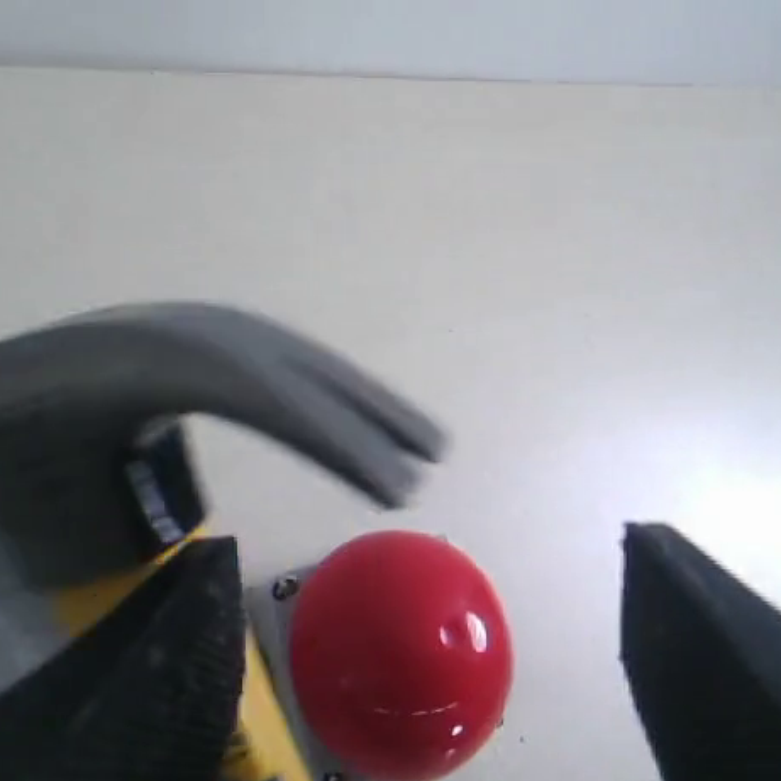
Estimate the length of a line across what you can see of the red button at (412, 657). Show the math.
Actual size ≈ 8.1 cm
Opposite edges: (292, 657), (510, 657)
Size in pixels = 510 - 292 = 218 px
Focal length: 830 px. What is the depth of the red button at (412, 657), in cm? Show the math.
Depth = focal length × actual size / size in pixels = 830 × 8.1 / 218 = 30.8 cm
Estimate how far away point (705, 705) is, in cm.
9.3
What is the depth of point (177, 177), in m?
0.404
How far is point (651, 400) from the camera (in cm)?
51.7
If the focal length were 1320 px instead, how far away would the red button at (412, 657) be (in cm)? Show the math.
Depth = focal length × actual size / size in pixels = 1320 × 8.1 / 218 = 49.0 cm
